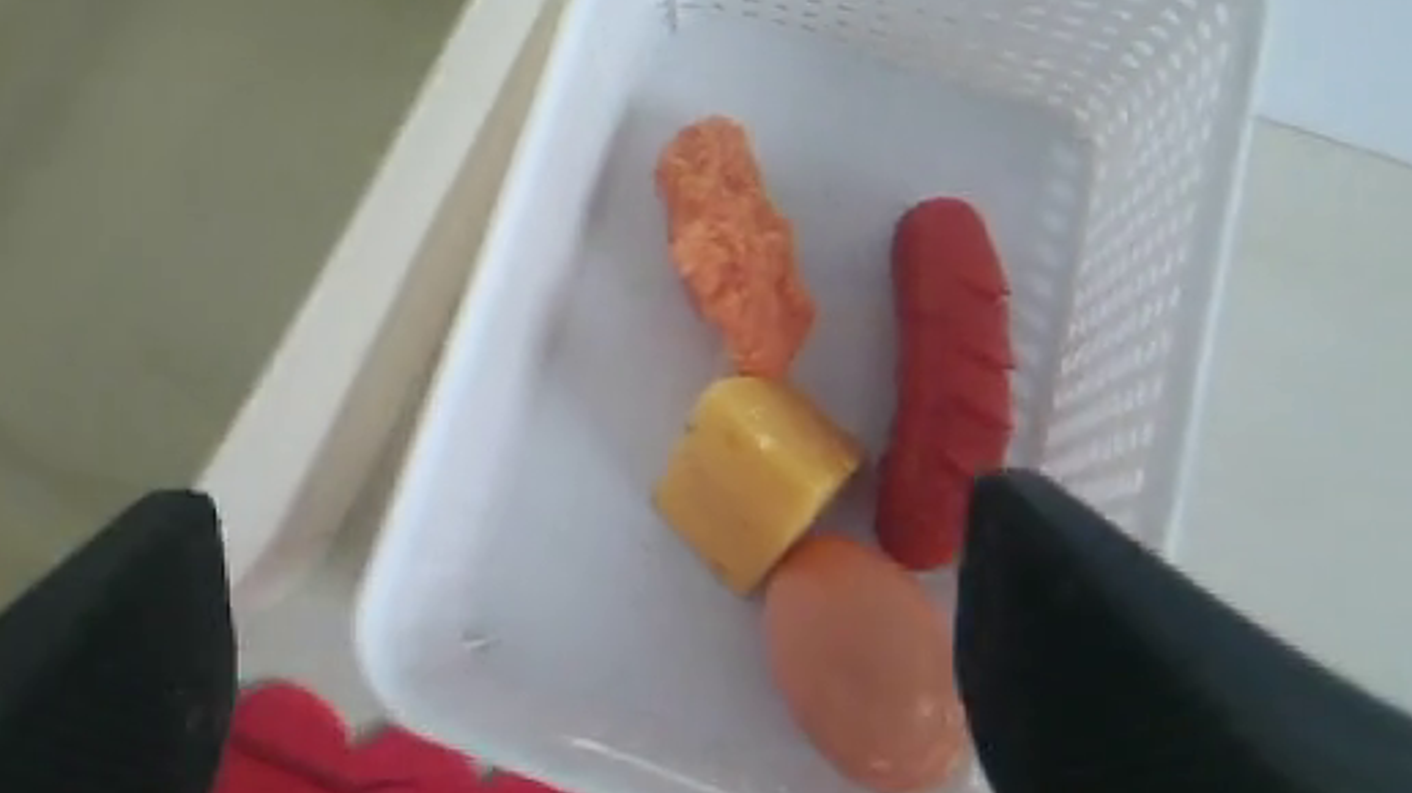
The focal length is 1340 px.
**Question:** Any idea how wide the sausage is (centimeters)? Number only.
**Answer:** 2.7

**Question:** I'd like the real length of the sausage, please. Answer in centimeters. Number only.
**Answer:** 9.4

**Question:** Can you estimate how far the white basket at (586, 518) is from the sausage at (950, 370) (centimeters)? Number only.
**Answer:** 10.0

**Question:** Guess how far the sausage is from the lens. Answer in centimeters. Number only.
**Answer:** 33.7

